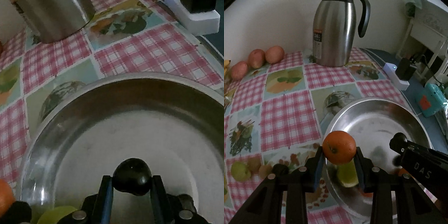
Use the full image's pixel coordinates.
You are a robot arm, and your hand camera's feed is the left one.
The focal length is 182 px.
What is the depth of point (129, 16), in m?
0.249
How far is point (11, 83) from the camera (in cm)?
25.7
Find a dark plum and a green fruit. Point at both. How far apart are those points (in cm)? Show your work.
Dark plum: pixel (132, 177), depth ≈ 11.0 cm
Green fruit: pixel (55, 215), depth ≈ 13.8 cm
Difference across the image ≈ 8.0 cm
Depth difference = 13.8 − 11.0 = 2.8 cm
Total distance = √(difference across the image² + depth difference²) = √(8.0² + 2.8²) = 8.5 cm
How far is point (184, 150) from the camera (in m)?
0.162
